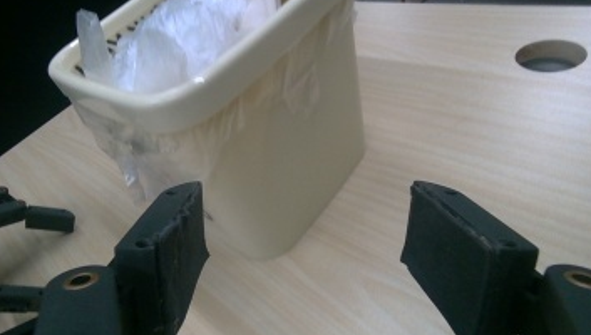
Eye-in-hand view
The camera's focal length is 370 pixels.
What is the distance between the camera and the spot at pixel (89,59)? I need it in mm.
199
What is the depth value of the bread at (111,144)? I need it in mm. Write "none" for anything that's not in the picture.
none
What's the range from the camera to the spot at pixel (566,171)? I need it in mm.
248
